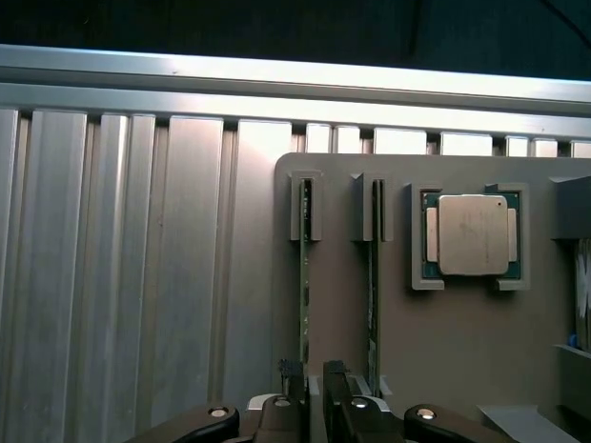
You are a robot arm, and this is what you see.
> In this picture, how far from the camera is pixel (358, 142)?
about 8.7 in
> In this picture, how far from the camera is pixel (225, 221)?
about 8.5 in
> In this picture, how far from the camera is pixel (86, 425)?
about 8.1 in
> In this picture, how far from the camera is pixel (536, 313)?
about 8.3 in
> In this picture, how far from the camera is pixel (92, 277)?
about 8.3 in
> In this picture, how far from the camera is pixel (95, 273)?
about 8.4 in
